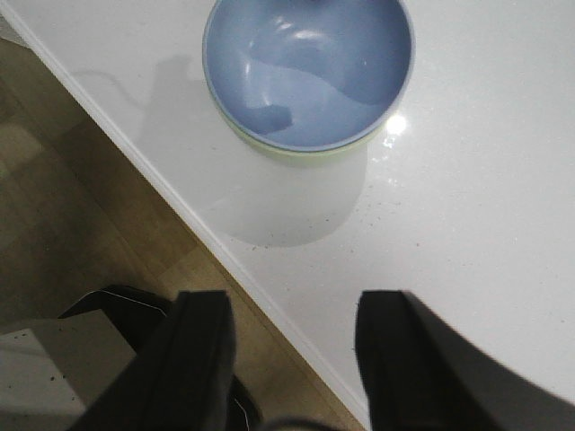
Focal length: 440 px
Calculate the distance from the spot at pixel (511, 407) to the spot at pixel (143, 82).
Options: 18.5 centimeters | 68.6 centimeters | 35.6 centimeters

35.6 centimeters

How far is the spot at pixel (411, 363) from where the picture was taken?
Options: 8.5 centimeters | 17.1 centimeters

8.5 centimeters

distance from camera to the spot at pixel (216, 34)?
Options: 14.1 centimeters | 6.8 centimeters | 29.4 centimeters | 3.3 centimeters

29.4 centimeters

